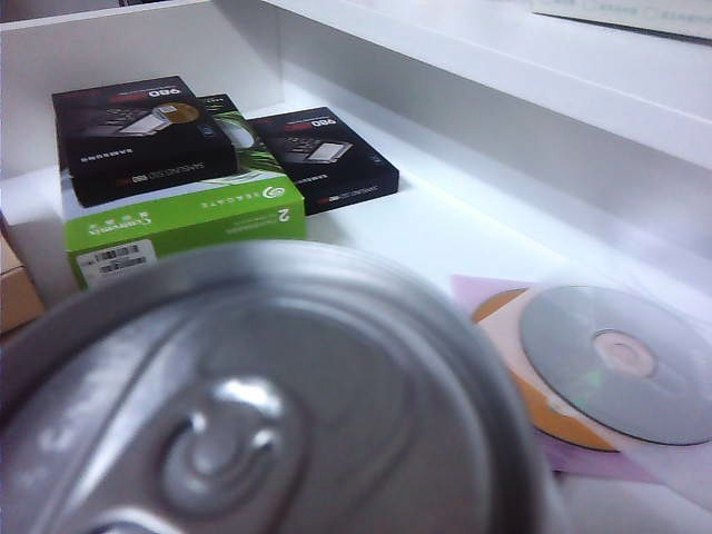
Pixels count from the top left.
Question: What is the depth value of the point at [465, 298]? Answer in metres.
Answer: 0.332 m, roughly.

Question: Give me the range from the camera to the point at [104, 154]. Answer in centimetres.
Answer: Roughly 31.6 cm.

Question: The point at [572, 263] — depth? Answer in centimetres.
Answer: Depth: 36.3 cm.

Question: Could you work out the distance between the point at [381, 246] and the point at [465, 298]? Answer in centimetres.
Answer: I get 7.7 cm.

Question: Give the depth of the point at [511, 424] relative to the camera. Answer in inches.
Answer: 10.2 in.

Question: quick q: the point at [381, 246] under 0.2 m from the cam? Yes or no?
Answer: No.

